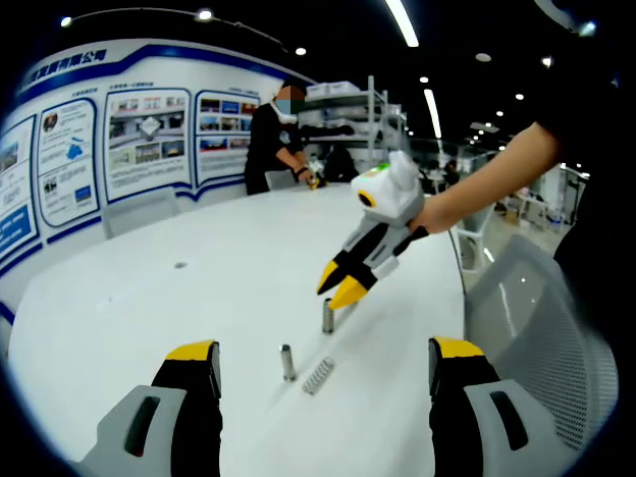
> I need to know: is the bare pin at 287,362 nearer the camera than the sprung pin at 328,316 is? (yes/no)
Yes.
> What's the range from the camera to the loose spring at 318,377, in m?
Roughly 0.217 m.
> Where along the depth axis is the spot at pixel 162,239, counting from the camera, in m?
0.628 m, roughly.
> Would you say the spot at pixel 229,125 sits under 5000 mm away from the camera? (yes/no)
Yes.
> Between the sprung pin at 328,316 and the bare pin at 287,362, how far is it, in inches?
Around 3.7 in.
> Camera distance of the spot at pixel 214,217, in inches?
33.9 in or so.
